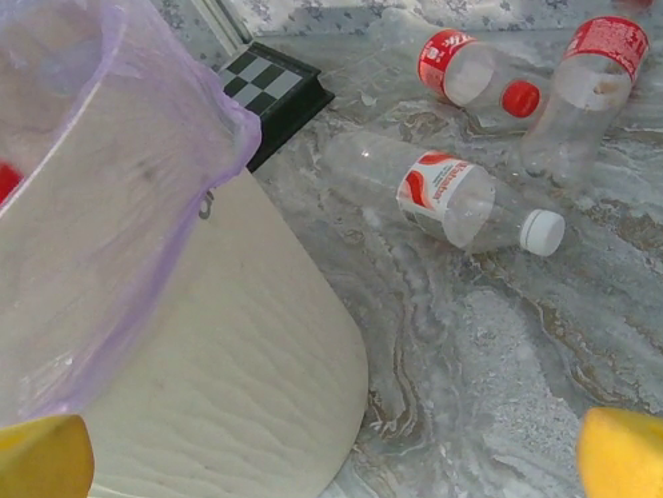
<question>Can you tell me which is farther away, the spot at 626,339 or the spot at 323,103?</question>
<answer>The spot at 323,103</answer>
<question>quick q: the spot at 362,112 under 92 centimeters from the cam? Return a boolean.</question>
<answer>True</answer>
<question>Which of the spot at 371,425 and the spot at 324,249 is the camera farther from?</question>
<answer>The spot at 324,249</answer>
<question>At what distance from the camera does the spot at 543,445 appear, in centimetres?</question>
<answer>32.9 centimeters</answer>
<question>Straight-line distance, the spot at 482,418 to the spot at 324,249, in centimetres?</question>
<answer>22.2 centimeters</answer>
